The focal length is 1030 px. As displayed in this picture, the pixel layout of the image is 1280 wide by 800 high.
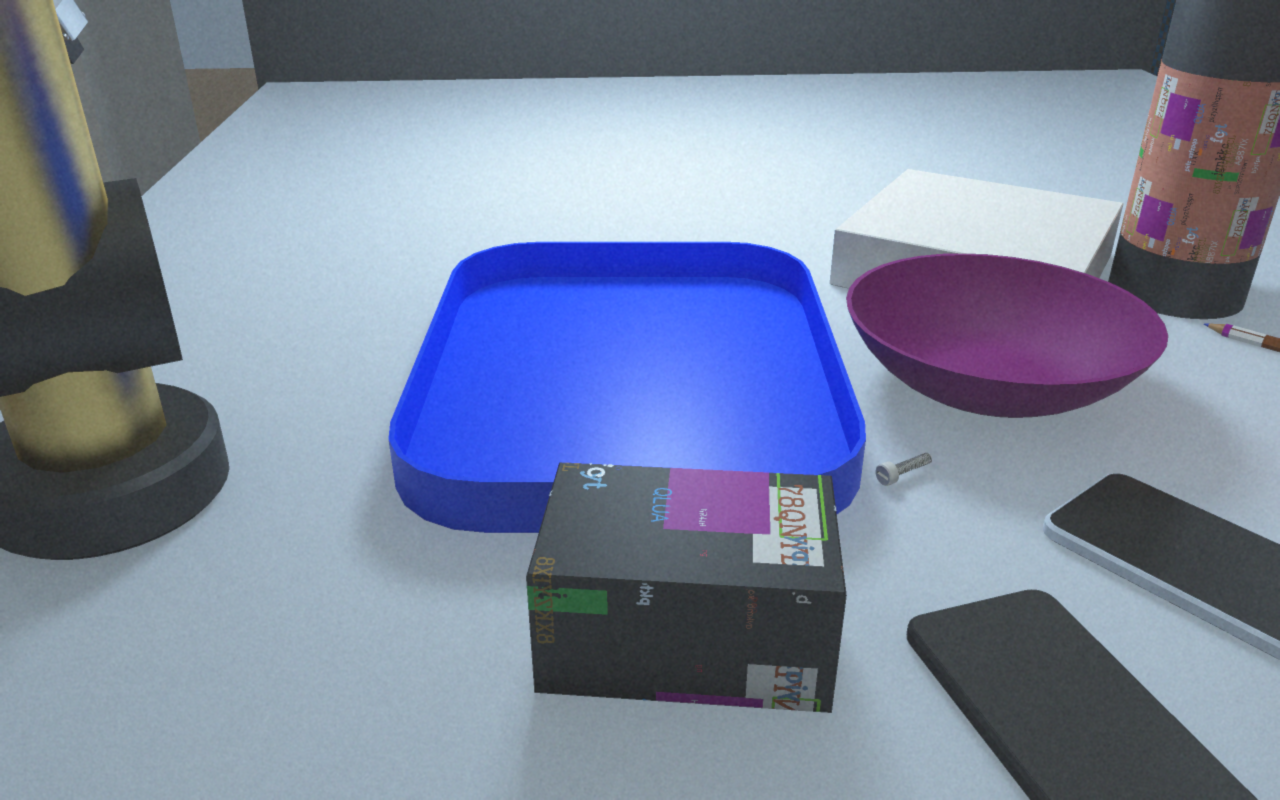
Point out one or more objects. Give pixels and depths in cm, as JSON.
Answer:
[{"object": "bolt", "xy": [893, 471], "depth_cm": 51.4}, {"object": "bowl", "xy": [1004, 332], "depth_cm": 65.1}]

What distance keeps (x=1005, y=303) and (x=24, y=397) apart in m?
0.547

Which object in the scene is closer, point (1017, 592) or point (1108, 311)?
point (1017, 592)

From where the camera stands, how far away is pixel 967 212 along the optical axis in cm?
74.6

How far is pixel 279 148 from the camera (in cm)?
103.8

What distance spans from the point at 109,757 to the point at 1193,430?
1.783ft

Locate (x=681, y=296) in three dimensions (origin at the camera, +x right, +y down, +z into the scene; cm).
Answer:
(2.9, -7.2, 71.4)

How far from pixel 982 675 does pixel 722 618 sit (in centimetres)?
10.8

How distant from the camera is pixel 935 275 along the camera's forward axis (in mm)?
663

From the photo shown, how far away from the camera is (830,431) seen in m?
0.559

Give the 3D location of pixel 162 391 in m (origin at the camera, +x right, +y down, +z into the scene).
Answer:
(-0.247, -0.004, 0.534)

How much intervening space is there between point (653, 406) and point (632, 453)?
5.0cm

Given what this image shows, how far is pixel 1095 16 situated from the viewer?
1.311 m

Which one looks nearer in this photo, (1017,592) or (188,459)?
(1017,592)

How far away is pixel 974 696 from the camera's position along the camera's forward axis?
38.5 centimetres

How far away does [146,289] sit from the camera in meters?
0.439

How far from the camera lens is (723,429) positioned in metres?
0.561

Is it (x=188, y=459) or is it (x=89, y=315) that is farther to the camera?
(x=188, y=459)
